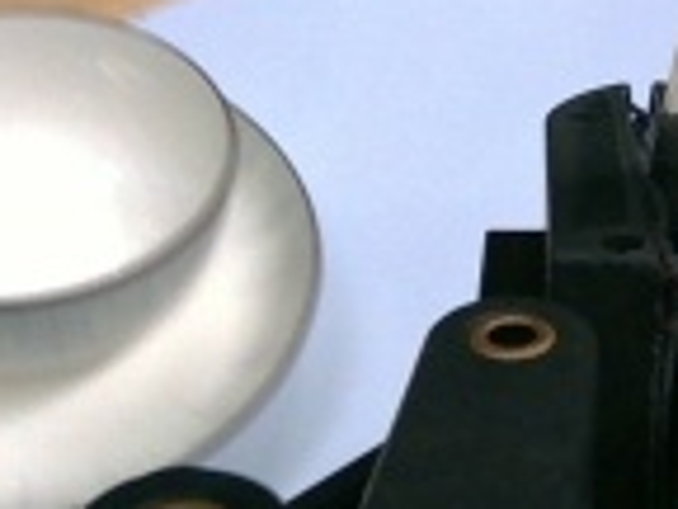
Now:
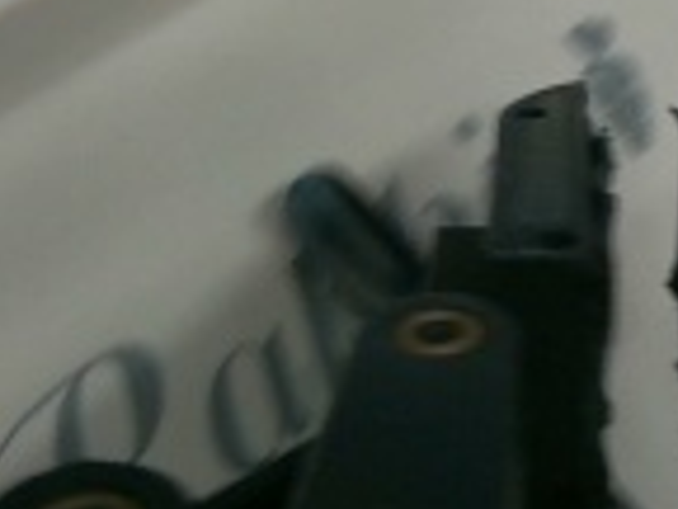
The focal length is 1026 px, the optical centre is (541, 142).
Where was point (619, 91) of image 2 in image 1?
out of view
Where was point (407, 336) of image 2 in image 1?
on the gripper
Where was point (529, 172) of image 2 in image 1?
on the gripper
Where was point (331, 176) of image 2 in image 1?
out of view
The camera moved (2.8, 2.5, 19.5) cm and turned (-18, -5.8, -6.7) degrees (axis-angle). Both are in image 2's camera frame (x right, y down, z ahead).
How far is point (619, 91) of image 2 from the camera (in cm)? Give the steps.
Same point in image 1: out of view, so can't triangulate
Depth by eye ≈ 13.9 cm
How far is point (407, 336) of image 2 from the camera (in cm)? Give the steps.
Same point in image 1: it moves with the camera, so can't triangulate
Depth by eye ≈ 7.2 cm
